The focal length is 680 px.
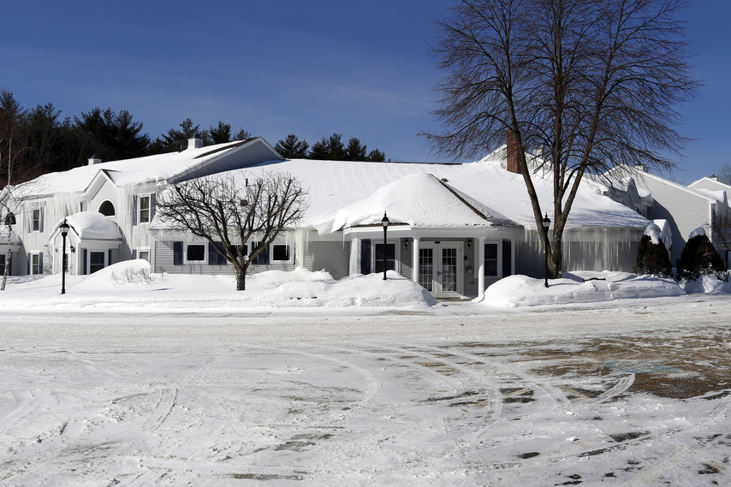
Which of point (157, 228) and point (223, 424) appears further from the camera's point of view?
point (157, 228)

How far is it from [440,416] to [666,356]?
5.56 metres

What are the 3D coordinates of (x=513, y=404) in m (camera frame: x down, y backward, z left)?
(1.72, -7.28, -1.58)

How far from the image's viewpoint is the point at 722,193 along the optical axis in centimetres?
4362

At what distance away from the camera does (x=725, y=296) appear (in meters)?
25.1

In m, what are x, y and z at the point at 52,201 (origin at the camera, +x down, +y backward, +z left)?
(-2.36, -38.38, 17.53)

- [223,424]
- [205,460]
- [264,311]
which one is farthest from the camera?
[264,311]

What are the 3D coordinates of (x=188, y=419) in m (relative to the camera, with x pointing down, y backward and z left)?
(1.70, -6.64, 1.70)

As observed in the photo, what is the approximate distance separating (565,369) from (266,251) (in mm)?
21869

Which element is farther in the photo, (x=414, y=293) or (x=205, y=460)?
(x=414, y=293)

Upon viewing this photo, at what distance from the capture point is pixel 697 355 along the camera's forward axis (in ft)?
35.2

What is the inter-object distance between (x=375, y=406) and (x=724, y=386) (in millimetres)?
4304

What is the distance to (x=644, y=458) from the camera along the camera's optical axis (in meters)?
5.32

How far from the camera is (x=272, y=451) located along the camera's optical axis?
5.59 metres

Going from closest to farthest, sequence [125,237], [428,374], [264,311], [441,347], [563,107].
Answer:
1. [428,374]
2. [441,347]
3. [264,311]
4. [563,107]
5. [125,237]

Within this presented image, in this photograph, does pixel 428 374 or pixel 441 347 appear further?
pixel 441 347

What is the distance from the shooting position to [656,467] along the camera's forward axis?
5098 mm

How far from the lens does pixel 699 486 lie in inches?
185

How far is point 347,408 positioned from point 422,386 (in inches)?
59.1

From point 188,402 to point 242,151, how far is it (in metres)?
30.5

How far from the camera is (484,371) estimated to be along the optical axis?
9.44 metres

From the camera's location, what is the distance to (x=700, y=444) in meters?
5.69

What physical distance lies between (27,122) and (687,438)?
182 feet
